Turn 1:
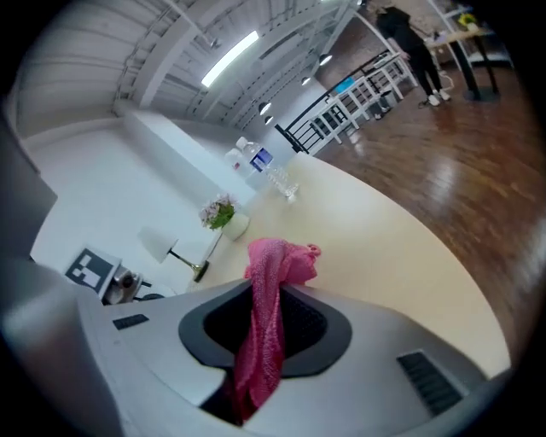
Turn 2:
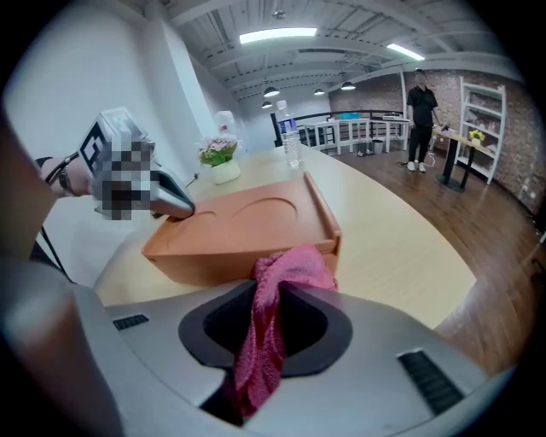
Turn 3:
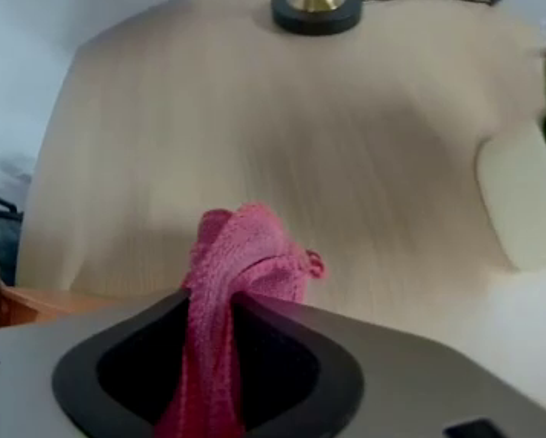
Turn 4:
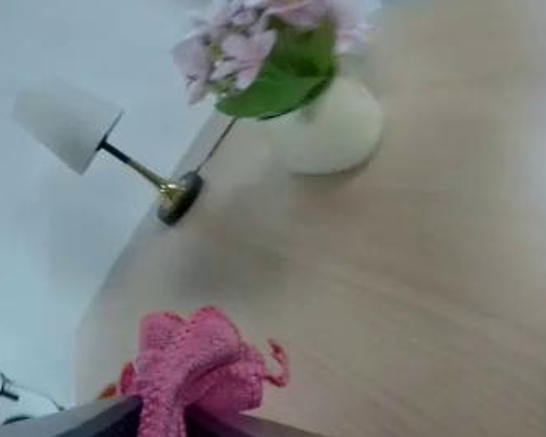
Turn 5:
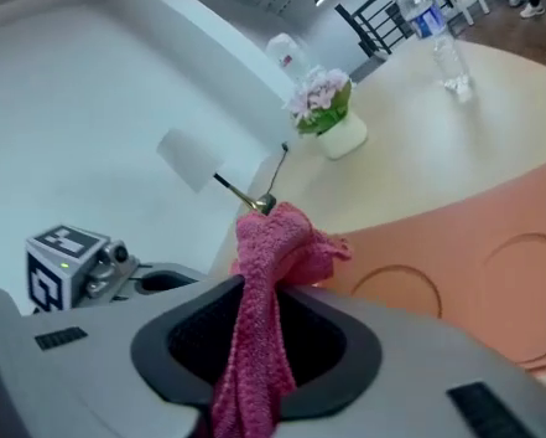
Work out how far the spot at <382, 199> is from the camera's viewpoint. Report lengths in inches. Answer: 11.2 in
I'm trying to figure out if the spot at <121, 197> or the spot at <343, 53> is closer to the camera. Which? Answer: the spot at <121, 197>
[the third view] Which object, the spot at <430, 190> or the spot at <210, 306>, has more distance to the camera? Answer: the spot at <430, 190>
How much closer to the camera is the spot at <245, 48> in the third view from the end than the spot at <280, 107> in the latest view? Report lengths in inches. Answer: 32.2 in
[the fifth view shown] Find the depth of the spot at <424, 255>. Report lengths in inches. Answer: 5.3 in
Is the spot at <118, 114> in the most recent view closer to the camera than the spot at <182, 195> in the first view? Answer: yes
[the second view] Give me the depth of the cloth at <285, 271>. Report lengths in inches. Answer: 3.7 in
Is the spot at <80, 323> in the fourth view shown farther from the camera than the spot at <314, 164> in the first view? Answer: yes
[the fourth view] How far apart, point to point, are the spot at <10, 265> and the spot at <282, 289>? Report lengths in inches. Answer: 29.8 in
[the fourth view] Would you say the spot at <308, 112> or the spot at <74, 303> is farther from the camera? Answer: the spot at <74, 303>
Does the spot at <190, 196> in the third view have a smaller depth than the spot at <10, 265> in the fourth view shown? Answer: yes
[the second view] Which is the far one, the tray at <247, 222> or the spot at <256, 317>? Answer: the tray at <247, 222>
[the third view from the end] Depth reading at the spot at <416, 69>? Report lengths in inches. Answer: 8.8 in
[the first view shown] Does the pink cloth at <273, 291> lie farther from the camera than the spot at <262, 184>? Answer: no
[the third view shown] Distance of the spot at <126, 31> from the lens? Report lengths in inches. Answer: 12.0 in
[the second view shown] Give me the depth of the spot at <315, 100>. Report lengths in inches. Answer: 165.2 in
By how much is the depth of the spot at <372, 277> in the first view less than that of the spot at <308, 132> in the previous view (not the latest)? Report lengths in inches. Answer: 5.7 in
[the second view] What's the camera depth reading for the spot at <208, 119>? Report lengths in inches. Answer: 46.5 in
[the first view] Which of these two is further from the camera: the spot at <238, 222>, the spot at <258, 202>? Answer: the spot at <258, 202>
